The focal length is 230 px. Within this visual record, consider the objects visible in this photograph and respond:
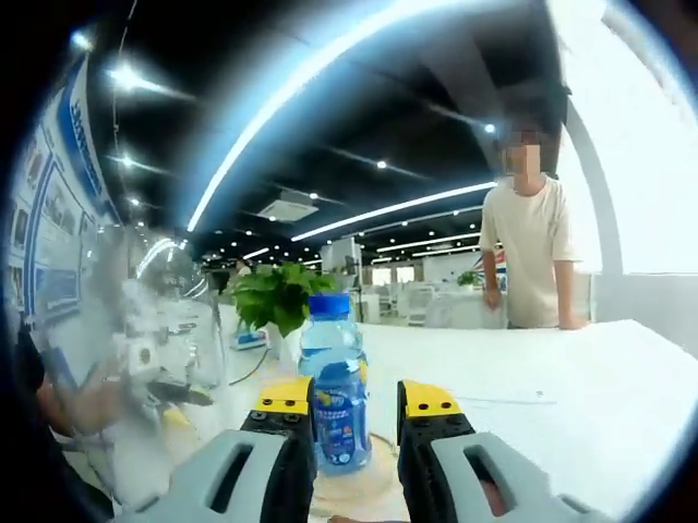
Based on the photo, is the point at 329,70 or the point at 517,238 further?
the point at 329,70

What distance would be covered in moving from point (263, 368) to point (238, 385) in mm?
136

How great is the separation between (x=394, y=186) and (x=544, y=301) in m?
3.443

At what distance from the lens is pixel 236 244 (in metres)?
5.342

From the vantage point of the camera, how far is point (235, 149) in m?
2.203

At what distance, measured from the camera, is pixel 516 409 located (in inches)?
10.52

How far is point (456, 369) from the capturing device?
0.511 meters

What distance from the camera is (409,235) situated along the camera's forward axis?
562.8 centimetres

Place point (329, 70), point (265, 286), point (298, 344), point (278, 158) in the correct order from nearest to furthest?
point (265, 286) → point (298, 344) → point (329, 70) → point (278, 158)

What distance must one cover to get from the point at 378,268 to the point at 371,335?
4624mm

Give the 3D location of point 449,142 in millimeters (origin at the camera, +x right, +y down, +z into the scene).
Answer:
(1268, -1753, 2696)

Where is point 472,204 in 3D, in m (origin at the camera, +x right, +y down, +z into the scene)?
(2.405, -1.344, 4.330)

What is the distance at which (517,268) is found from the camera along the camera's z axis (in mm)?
879

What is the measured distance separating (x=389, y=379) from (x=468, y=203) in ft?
15.455

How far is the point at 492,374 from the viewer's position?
434 millimetres

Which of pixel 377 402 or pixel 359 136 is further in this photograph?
pixel 359 136

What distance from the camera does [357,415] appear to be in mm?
189

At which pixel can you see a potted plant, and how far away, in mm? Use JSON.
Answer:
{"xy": [281, 299], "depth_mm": 615}
